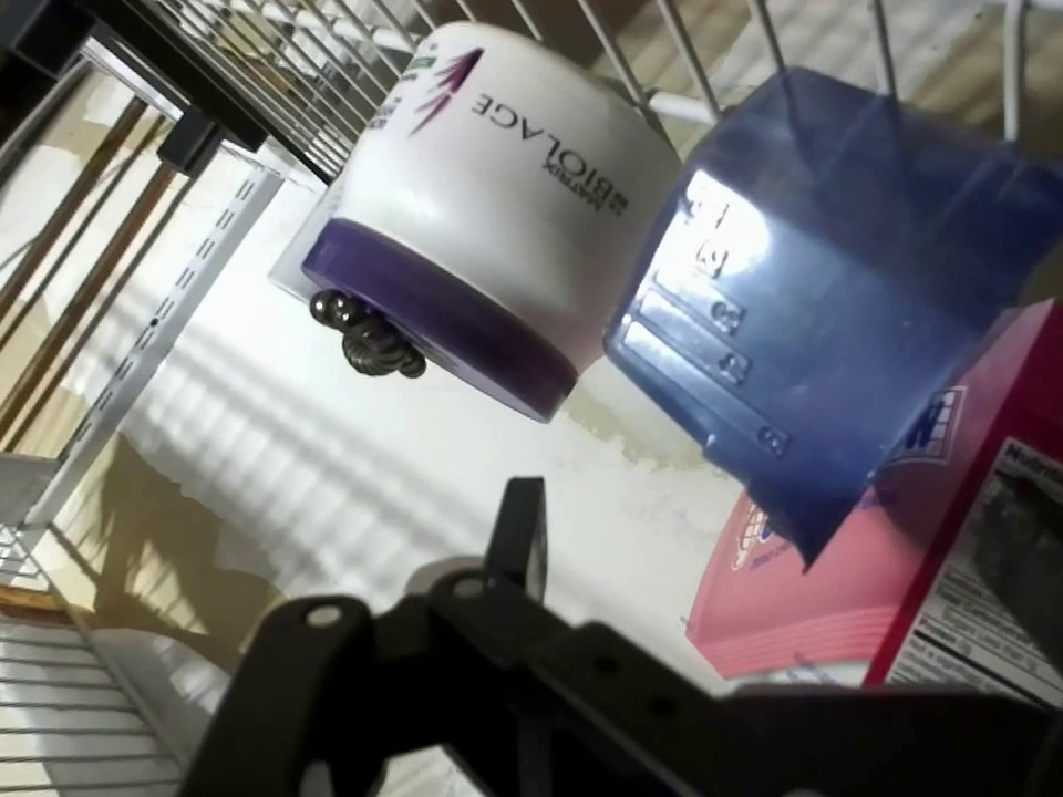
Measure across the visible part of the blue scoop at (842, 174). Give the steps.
True size ≈ 6.6 cm
Opposite edges: (749, 98), (1006, 307)
Size in pixels = √((1006 − 749)² + (307 − 98)²) = 331 px
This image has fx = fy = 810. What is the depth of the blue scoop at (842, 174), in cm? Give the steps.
Distance = focal length × true size / size in pixels = 810 × 6.6 / 331 = 16.2 cm
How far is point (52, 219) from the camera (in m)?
0.902
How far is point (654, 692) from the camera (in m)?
0.087
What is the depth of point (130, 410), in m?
0.734
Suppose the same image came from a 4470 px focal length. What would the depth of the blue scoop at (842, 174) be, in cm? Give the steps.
Distance = focal length × true size / size in pixels = 4470 × 6.6 / 331 = 89.1 cm
